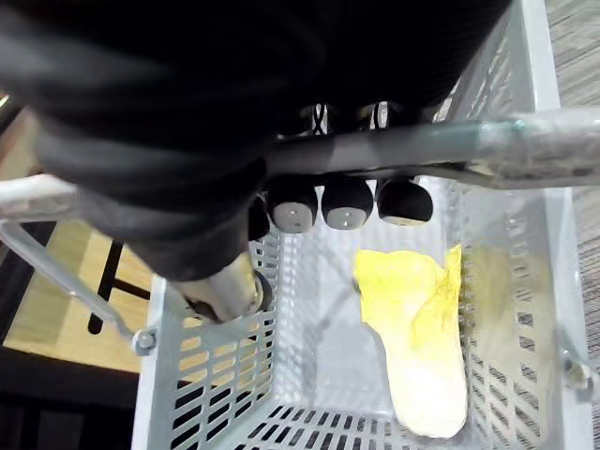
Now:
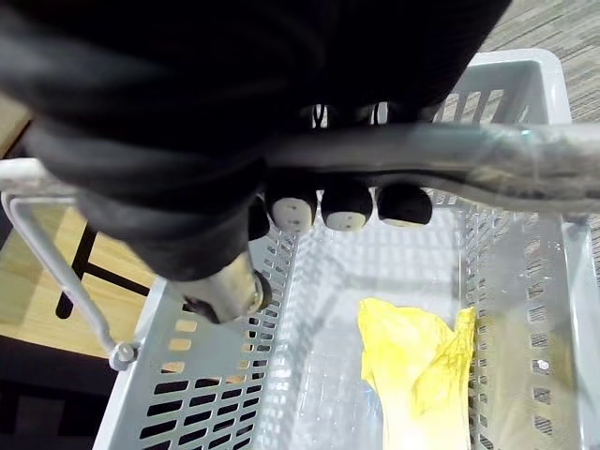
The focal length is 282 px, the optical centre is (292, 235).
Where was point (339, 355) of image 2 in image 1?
[380, 339]
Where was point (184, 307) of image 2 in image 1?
hidden
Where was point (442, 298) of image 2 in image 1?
hidden
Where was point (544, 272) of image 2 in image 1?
out of view
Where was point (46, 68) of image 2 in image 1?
on the gripper
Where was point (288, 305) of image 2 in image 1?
[324, 288]
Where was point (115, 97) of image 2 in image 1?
on the gripper
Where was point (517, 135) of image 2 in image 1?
moved
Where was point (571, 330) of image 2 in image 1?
out of view
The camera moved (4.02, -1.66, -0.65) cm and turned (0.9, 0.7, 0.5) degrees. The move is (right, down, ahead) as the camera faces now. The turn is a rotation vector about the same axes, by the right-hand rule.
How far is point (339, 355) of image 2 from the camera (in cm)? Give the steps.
In image 1: (380, 339)
Lens distortion: small
With the camera's turn undone = (380, 339) rotated by (-0.9, -0.7, -0.5) degrees = (378, 343)
Parallax in x = 378 - 339 = 39 px
Pixels from centre = 378 - 292 = 86 px
Depth = (focal length · move right - pixels from centre · move ahead) / parallax = (282 · 4.02 - 86 · (-0.65)) / 39 = (1133.64 - (-55.9)) / 39 = 1189.54 / 39 = 30.5 cm
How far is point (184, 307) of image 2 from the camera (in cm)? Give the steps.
In image 1: hidden, so can't triangulate
Estimated depth ≈ 21.6 cm
